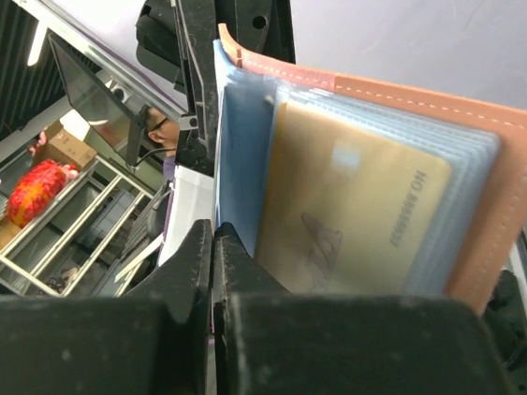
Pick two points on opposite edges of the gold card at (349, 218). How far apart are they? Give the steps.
True span ≈ 5.6 cm
Opposite edges: (267, 186), (419, 245)
Span in pixels = √((419 − 267)² + (245 − 186)²) = 163 px
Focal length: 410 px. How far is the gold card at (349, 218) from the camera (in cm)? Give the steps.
Distance from the camera = focal length × true span ÷ span in pixels = 410 × 5.6 ÷ 163 = 14.1 cm
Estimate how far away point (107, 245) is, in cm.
409.3
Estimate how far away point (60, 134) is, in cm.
427.7
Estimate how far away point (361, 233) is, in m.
0.131
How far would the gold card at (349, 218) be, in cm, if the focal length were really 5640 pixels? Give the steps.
Distance from the camera = focal length × true span ÷ span in pixels = 5640 × 5.6 ÷ 163 = 193.8 cm
